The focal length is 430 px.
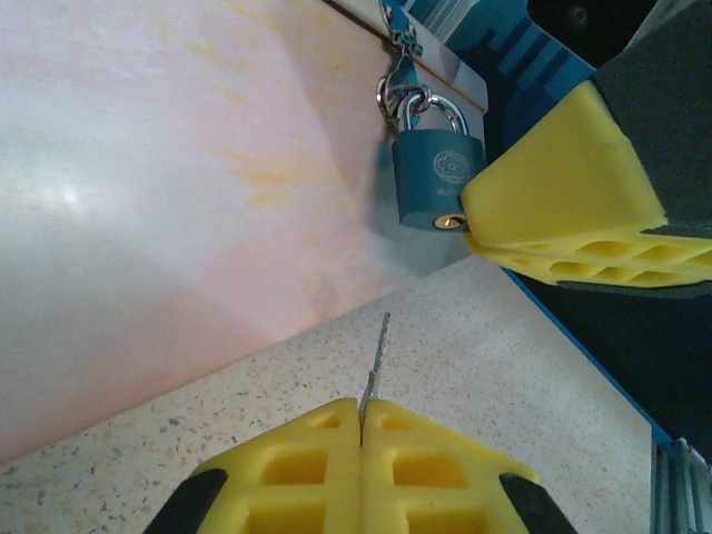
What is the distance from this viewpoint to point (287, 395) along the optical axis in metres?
0.24

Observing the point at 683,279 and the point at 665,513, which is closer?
the point at 683,279

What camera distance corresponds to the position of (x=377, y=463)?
66 mm

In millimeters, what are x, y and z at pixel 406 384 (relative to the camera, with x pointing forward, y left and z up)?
(320, -37, -87)

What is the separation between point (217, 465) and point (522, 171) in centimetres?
8.5

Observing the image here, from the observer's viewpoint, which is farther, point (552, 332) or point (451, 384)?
point (552, 332)

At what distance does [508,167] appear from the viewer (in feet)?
0.33

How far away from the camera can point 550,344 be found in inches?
22.32

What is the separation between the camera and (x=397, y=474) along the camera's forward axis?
0.234 feet

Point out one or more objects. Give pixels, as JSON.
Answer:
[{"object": "brass keyhole", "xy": [448, 223]}, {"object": "pink tin", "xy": [167, 167]}]

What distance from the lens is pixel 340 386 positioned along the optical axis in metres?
0.28

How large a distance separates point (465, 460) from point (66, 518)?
15.4 centimetres

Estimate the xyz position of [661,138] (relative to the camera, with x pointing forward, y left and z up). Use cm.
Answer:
(8.4, -6.0, 2.5)

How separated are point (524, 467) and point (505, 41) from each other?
806mm

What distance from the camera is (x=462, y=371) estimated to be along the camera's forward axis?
15.04 inches

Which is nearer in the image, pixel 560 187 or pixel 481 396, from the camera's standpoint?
pixel 560 187

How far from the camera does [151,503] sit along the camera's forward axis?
0.547 ft

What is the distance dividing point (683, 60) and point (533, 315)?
0.56 metres
